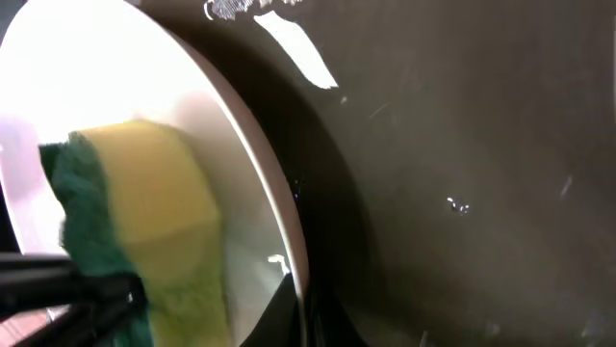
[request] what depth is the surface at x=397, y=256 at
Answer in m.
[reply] 0.087
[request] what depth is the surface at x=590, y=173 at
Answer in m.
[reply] 0.063
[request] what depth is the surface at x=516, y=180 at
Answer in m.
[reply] 0.069
